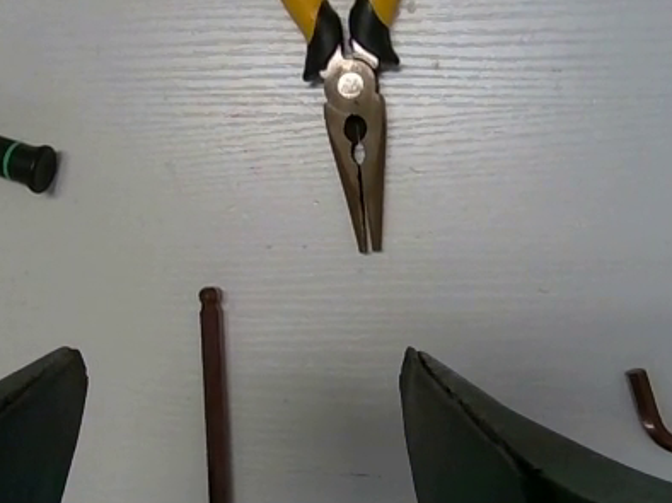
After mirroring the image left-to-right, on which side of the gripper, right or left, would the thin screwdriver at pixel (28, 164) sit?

right

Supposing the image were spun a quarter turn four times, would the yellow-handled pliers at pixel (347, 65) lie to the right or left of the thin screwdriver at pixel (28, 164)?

right

